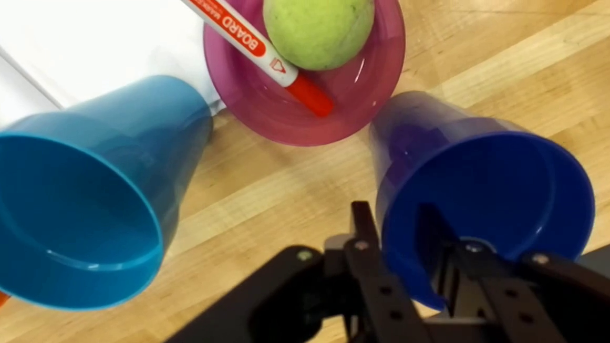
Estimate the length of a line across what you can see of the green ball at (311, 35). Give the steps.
Real span ≈ 5.6 cm
Opposite edges: (268, 35), (368, 35)
Apparent span = 368 - 268 = 100 px
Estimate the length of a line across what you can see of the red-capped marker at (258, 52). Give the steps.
Real span ≈ 1.6 cm
Opposite edges: (251, 61), (269, 41)
Apparent span = sqrt((269 - 251)^2 + (61 - 41)^2) = 27 px
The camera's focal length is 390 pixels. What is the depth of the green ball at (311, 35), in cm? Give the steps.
Depth = focal length * real span / apparent span = 390 * 5.6 / 100 = 21.8 cm
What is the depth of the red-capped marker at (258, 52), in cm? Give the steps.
Depth = focal length * real span / apparent span = 390 * 1.6 / 27 = 23.1 cm
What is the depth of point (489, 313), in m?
0.097
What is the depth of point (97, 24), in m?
0.263
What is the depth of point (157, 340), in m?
0.381
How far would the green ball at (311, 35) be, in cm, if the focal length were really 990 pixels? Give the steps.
Depth = focal length * real span / apparent span = 990 * 5.6 / 100 = 55.4 cm
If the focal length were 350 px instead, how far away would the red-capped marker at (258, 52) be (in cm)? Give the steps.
Depth = focal length * real span / apparent span = 350 * 1.6 / 27 = 20.7 cm
